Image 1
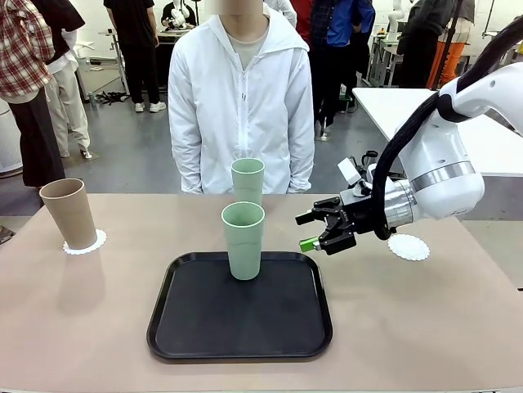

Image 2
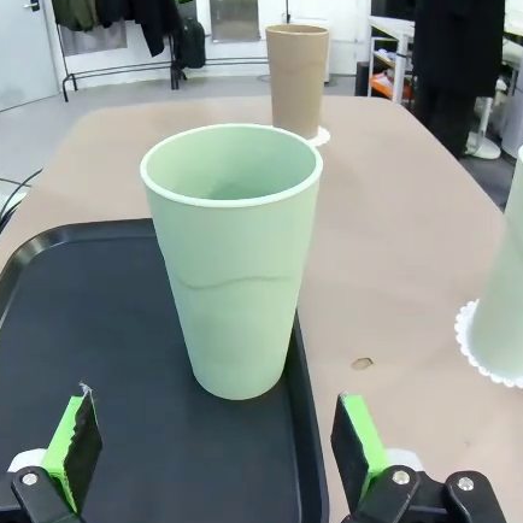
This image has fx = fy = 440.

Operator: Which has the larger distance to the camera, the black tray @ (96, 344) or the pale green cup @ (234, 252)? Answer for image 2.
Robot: the black tray
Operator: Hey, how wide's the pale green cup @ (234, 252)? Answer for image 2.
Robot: 74 mm
